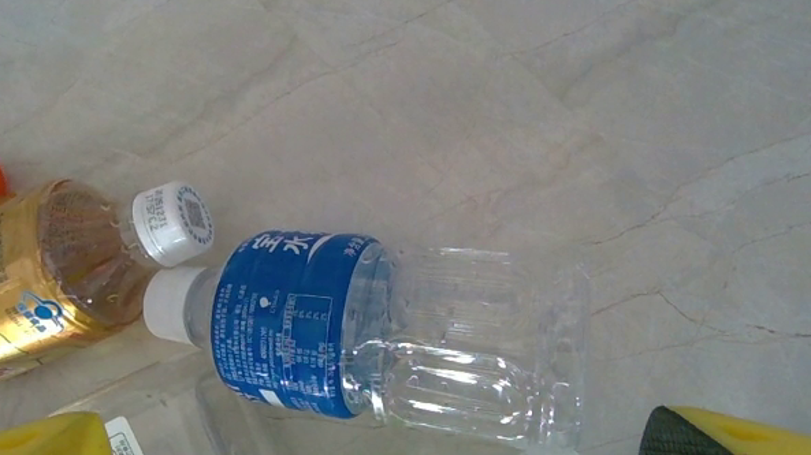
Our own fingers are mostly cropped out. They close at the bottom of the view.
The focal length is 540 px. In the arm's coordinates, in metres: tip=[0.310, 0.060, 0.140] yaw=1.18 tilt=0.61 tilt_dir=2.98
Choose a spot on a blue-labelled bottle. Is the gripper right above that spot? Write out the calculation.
Blue-labelled bottle: at (374, 336)
Spot straight below the gripper: (412, 382)
Error right in the image ≈ -0.012 m
Error up in the image ≈ 0.013 m
Image right, in the arm's axes = (cos(yaw), sin(yaw)) = (cos(1.18), sin(1.18)) = (0.381, 0.925)
Image up, in the arm's axes = (-sin(yaw), cos(yaw)) = (-0.925, 0.381)
Move = error right × image right + error up × image up = -0.012 × (0.381, 0.925) + 0.013 × (-0.925, 0.381) = (-0.017, -0.006) m
New position = tip + move = (0.310, 0.060) + (-0.017, -0.006) = (0.293, 0.054) m
Distance to move = √((-0.017)² + (-0.006)²) = 0.018 m
Lined up (within 0.02 m)? 0.018 < 0.02, so yes
